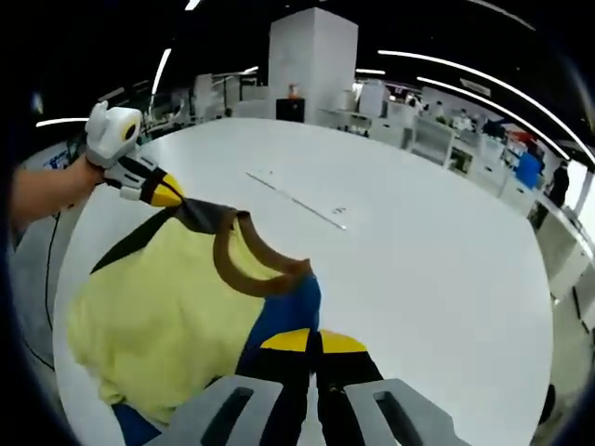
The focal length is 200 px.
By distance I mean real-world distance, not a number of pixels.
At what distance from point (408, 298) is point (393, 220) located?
0.482 ft

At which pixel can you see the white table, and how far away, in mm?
[437, 251], 245 mm

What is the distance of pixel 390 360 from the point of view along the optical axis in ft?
0.458

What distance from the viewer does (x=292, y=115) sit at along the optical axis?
2.269 m

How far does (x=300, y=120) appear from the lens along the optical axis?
2348mm

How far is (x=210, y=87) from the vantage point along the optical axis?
371.1 cm

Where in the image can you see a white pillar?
(311, 60)

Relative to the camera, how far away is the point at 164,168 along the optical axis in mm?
503

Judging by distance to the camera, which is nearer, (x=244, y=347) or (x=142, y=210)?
(x=244, y=347)

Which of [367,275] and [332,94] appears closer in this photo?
[367,275]

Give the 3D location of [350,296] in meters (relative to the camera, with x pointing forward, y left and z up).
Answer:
(0.194, -0.045, -0.062)

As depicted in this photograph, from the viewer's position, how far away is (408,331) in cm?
16.0

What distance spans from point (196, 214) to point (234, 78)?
5.716 m

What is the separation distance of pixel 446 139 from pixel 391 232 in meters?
1.823

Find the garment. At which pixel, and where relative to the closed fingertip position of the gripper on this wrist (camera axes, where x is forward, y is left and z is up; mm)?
(157, 307), offset (2, 142, -7)

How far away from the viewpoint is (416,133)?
5.087ft

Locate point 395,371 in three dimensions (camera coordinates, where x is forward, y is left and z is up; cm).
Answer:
(13.1, -7.8, -11.8)

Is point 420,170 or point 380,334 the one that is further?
point 420,170

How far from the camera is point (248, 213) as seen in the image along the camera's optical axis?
0.833 ft

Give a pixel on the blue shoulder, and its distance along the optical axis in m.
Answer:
[284,316], 0.138 m

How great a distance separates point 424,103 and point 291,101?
4.222 metres
